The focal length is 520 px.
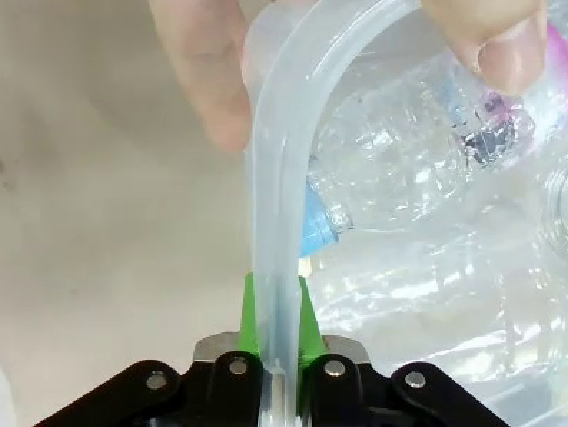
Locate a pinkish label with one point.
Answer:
(560,72)

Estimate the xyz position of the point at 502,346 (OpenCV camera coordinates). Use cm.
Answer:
(13.3, 8.1, 29.0)

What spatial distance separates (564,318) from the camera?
299 millimetres

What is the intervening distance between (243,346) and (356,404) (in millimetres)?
35

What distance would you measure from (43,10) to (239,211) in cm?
15.8

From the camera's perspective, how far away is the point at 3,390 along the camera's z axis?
0.309 metres

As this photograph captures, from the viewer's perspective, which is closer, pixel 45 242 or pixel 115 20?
pixel 115 20

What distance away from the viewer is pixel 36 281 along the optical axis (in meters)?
0.280

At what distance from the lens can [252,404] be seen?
3.85 inches

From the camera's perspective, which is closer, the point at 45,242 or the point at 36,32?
the point at 36,32

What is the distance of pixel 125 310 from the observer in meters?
0.312

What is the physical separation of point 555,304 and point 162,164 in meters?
0.257

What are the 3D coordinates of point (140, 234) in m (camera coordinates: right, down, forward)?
(-0.082, 0.012, 0.290)

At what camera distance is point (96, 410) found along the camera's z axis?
94 mm

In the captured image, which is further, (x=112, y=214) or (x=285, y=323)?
(x=112, y=214)

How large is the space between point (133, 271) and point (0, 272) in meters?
0.080

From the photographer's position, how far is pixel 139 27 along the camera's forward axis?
0.235 m

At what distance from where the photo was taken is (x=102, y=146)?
257 millimetres
